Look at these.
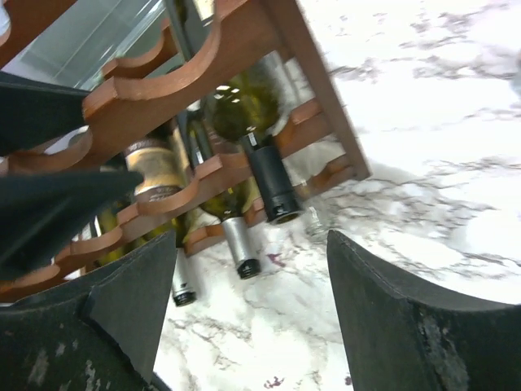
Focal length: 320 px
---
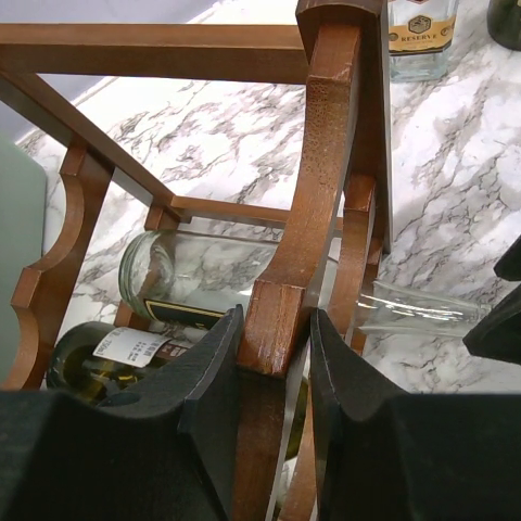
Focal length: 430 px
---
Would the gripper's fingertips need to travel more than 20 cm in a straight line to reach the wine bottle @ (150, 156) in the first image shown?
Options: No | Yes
Yes
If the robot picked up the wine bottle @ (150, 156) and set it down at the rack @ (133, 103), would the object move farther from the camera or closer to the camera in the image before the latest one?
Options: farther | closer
closer
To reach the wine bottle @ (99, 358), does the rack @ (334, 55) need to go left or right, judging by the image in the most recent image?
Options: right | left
left
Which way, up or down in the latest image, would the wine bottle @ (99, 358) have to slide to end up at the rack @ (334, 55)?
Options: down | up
up
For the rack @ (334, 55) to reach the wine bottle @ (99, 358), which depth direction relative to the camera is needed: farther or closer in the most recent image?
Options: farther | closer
farther
